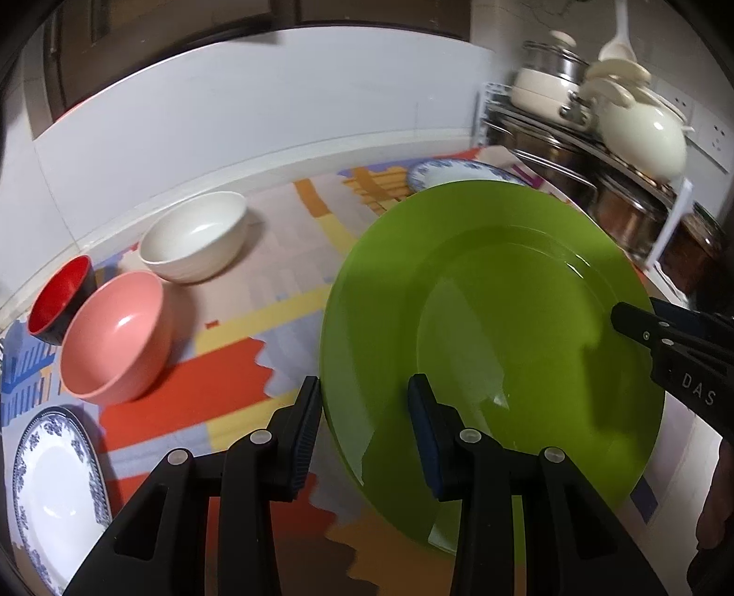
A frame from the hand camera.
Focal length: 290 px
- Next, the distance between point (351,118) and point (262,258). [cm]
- 26.0 centimetres
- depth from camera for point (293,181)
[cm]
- 38.3 centimetres
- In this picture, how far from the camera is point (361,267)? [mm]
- 129 millimetres
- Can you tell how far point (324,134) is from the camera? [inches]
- 14.7 inches
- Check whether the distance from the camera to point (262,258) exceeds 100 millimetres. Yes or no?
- Yes
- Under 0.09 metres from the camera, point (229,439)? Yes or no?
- No
